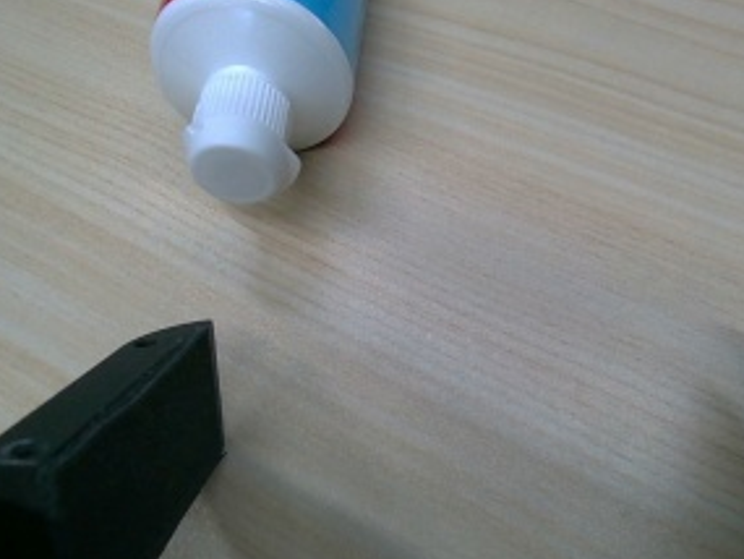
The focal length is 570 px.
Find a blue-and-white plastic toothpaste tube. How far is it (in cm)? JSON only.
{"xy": [254, 45], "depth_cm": 10.2}
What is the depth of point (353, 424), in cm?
10.3
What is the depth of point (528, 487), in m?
0.098
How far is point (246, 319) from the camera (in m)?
0.112
